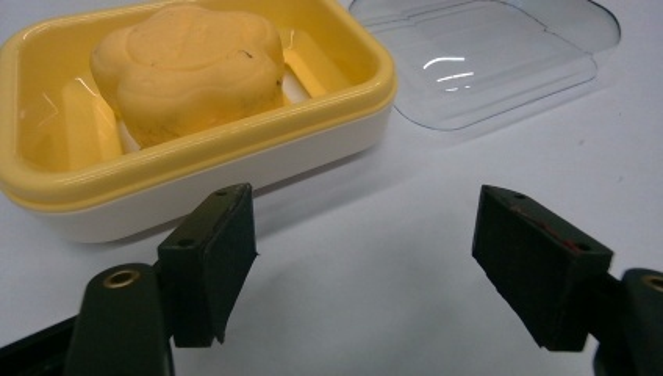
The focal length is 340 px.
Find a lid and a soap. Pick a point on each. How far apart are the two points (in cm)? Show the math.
Lid: at (488, 54), depth ≈ 19.5 cm
Soap: at (186, 68), depth ≈ 10.3 cm
Gap across the image ≈ 14.1 cm
Depth gap = 19.5 - 10.3 = 9.2 cm
Total distance = √(gap across the image² + depth gap²) = √(14.1² + 9.2²) = 16.8 cm
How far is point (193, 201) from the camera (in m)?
0.111
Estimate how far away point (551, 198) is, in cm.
13.6
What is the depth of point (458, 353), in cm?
10.1
